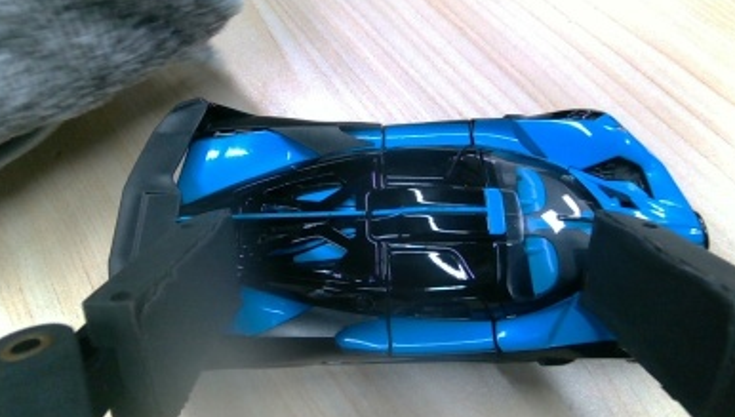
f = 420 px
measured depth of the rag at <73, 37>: 10.8 centimetres
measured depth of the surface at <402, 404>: 11.2 centimetres
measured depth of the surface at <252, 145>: 11.0 centimetres
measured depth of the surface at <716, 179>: 13.2 centimetres
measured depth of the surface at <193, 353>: 6.8 centimetres
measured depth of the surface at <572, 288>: 9.8 centimetres
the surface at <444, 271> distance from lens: 9.3 centimetres
